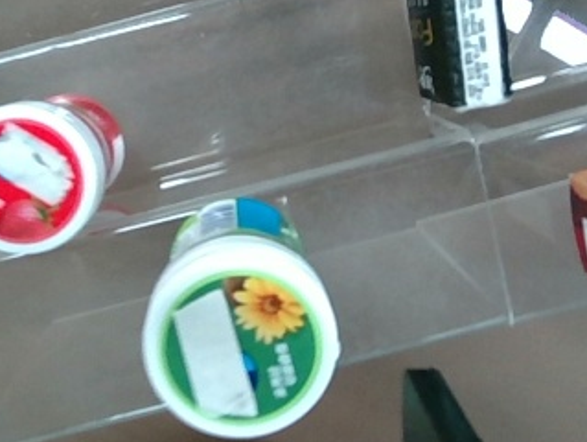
Query: whether the green gum @ [241, 337] is farther from the viewer than point [558, 223]
Result: Nope
Query: Report the point-to-point distance between the green gum @ [241, 337] and point [138, 227].
Result: Around 97 millimeters
Query: How far off is point [391, 137] from whoever took this picture?
Result: Around 338 millimeters
